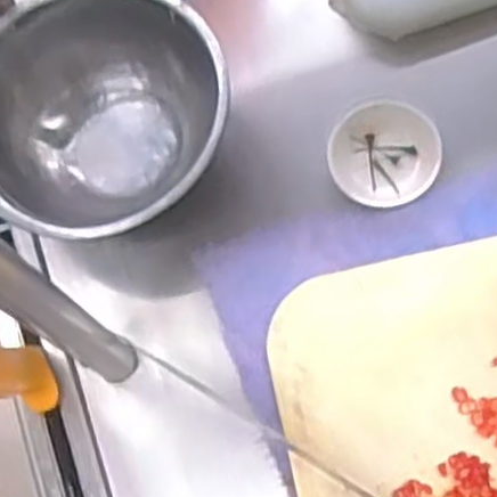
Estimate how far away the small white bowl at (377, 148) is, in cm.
56.1
